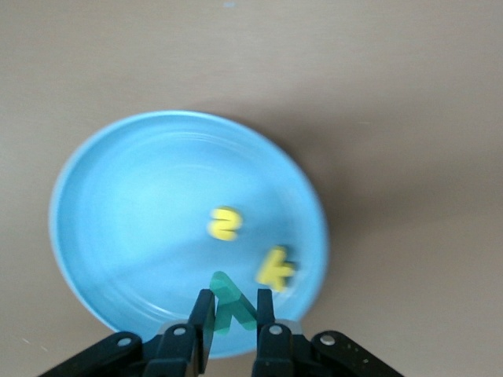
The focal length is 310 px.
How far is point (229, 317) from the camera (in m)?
0.149
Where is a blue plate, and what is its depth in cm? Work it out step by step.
Pixel: (137, 194)
Edges: (51, 239), (319, 203)
Apparent span = √((319 − 51)² + (239 − 203)²) = 270 px
Actual span ≈ 19.3 cm
Depth = focal length × actual span / apparent span = 310 × 19.3 / 270 = 22.2 cm
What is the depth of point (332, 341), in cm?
10.7
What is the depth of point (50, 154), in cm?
23.0
